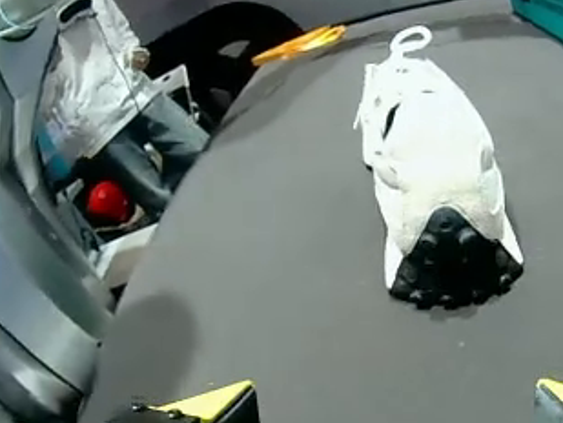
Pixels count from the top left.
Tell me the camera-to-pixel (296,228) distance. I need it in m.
0.358 meters
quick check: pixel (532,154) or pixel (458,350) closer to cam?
pixel (458,350)
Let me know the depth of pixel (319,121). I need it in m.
0.529 meters
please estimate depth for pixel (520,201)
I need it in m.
0.256 meters
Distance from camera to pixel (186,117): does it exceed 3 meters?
no
